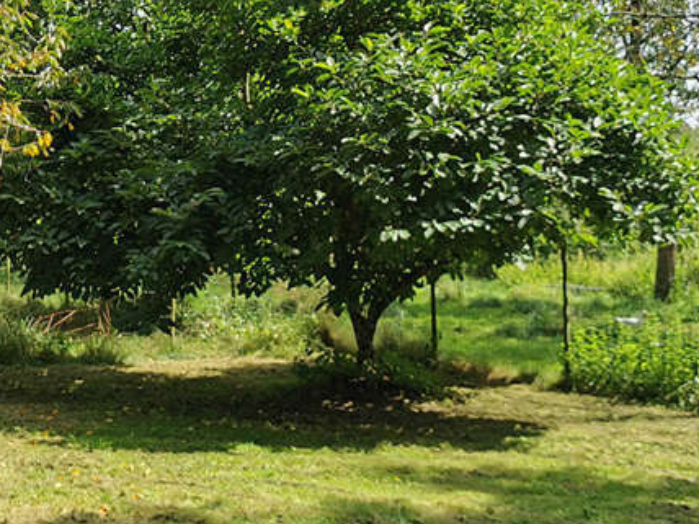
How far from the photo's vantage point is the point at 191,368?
13364 mm

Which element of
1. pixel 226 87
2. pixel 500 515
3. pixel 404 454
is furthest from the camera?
pixel 226 87

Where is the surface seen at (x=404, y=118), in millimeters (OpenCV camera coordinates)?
(448, -1250, 8915)

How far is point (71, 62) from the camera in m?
11.6

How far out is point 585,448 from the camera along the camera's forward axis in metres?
9.28

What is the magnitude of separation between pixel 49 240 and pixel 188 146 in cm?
181

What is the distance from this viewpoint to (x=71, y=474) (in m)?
7.09

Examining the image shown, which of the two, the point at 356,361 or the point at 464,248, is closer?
the point at 464,248

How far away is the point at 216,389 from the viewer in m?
11.8

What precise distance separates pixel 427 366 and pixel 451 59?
174 inches

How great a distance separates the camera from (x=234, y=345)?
49.1 ft

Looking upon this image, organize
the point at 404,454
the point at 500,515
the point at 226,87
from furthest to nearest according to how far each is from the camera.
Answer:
the point at 226,87, the point at 404,454, the point at 500,515

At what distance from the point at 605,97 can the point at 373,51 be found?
222 cm

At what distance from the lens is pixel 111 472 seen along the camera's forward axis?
7229 mm

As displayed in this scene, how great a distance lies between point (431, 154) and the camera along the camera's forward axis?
8.87m

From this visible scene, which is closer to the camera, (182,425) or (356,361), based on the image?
(182,425)

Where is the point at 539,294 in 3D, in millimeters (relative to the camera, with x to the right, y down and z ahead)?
(3765, 632, 21632)

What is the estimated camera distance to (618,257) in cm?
2712

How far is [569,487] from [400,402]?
158 inches

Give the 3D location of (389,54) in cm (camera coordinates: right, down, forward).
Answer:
(34, -186, 915)

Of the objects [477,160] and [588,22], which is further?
[588,22]

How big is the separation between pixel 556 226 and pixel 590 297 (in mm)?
12751

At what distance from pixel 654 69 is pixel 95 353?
8.06 metres
